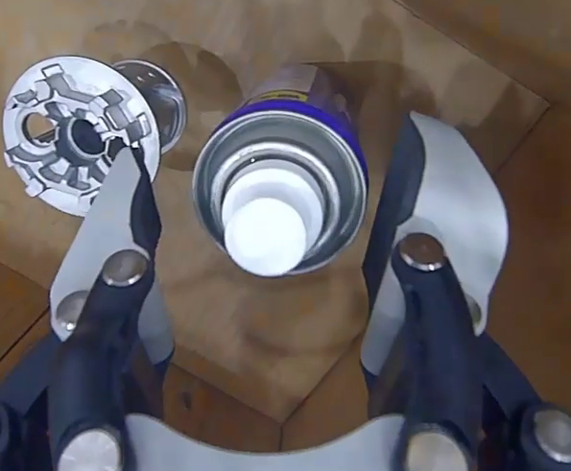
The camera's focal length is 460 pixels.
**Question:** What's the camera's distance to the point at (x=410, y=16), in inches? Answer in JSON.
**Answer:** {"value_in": 6.9}

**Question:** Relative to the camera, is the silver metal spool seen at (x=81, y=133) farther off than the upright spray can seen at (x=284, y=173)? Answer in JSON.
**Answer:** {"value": true}

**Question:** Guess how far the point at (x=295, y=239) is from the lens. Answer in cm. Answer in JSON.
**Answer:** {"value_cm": 9.1}

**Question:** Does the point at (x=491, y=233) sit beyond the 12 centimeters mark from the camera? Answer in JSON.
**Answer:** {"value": false}

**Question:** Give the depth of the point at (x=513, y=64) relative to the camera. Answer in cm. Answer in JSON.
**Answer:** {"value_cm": 15.4}

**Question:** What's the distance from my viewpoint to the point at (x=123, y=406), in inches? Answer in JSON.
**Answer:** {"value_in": 2.9}

